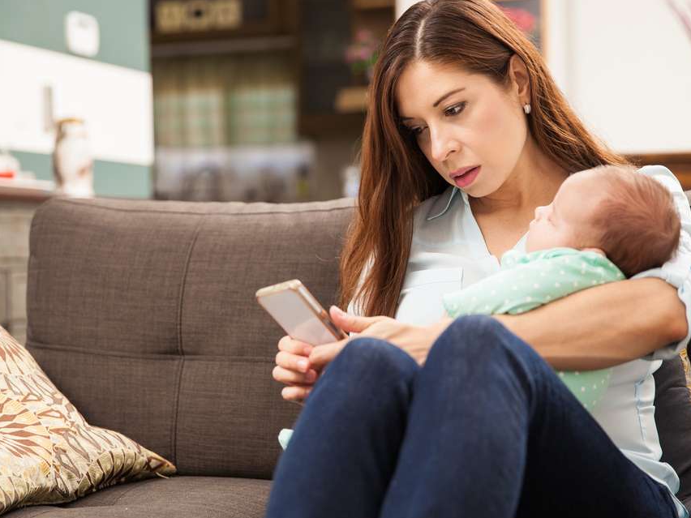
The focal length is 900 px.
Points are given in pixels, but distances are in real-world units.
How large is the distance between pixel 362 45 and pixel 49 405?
4329 mm

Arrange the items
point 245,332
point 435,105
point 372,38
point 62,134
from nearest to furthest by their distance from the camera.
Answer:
point 435,105 → point 245,332 → point 62,134 → point 372,38

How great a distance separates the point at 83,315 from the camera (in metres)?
1.89

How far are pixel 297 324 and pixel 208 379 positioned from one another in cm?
56

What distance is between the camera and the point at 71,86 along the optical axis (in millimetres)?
4427

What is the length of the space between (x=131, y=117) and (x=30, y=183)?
1575 mm

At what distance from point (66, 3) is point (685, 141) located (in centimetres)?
306

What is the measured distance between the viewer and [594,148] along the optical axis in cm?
162

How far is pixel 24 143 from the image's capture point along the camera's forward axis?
4.13 metres

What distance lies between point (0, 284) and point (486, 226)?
7.06ft

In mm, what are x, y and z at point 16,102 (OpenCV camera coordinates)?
(-1503, -715, 4105)

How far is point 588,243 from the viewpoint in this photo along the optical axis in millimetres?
1275

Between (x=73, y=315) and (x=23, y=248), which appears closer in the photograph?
(x=73, y=315)

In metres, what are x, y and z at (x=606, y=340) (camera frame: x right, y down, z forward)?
(0.36, 0.11, 1.22)

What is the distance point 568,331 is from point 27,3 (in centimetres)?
369

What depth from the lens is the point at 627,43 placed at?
14.1 feet

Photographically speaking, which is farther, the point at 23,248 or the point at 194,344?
the point at 23,248

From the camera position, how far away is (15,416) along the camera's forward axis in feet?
5.26

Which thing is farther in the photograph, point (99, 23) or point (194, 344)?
point (99, 23)

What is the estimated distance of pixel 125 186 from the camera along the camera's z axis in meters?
4.82

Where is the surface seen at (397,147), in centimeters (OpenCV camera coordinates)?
(10, -21, 166)

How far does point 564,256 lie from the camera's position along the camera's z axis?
125 centimetres

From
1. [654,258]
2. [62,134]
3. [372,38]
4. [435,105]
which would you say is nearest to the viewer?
[654,258]
